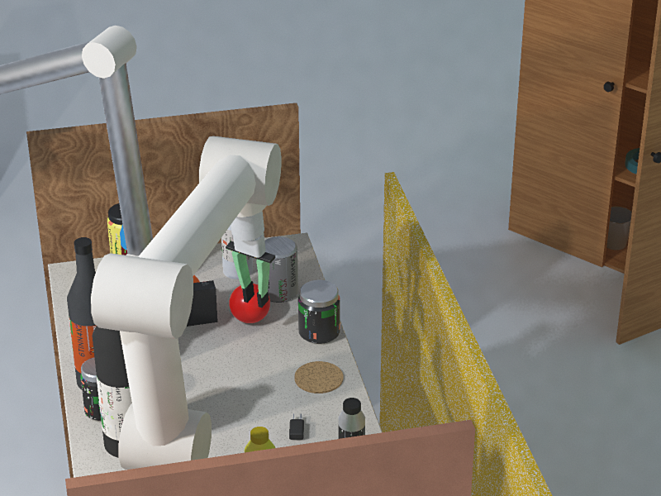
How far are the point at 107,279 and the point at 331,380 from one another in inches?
29.27

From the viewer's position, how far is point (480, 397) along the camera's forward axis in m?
2.690

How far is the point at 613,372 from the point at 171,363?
6.427ft

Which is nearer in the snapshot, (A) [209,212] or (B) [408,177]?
(A) [209,212]

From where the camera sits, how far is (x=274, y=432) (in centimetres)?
271.9

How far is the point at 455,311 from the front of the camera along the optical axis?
2.819 m

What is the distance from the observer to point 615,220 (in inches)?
175.47

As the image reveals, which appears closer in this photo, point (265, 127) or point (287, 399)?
point (287, 399)

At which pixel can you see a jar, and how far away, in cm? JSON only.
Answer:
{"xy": [319, 312], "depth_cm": 288.2}

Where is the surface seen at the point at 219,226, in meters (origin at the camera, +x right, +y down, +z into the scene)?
(-0.174, -0.033, 2.443)

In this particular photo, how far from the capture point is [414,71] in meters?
5.365

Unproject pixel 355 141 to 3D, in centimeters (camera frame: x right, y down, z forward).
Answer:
(8.0, -33.7, 496.6)

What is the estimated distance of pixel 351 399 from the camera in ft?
8.617

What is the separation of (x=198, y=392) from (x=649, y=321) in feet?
5.488

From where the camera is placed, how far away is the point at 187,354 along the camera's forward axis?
9.530 feet

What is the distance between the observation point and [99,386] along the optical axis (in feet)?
8.534

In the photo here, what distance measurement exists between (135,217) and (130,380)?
506mm

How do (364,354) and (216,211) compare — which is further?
(364,354)

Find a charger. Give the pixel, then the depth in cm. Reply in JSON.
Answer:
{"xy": [297, 429], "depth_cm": 270.3}
